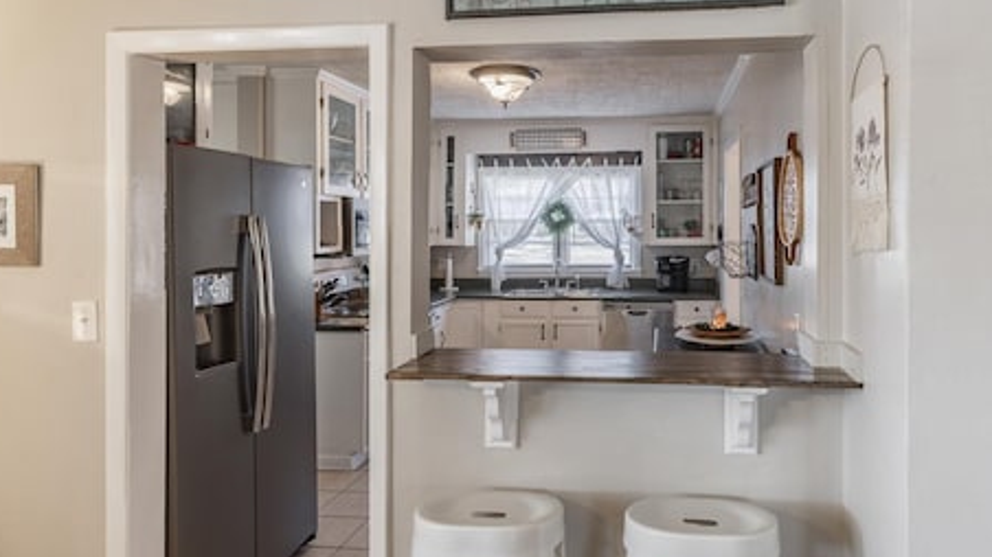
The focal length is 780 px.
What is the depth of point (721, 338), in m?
3.090
